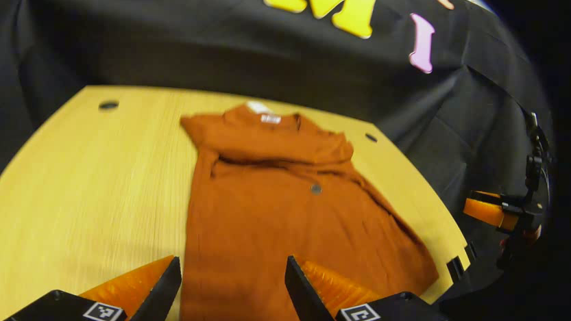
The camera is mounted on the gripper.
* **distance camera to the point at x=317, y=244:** 12.4 in
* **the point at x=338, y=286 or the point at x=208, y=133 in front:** the point at x=338, y=286
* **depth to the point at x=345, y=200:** 16.4 in
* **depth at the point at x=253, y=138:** 18.0 in
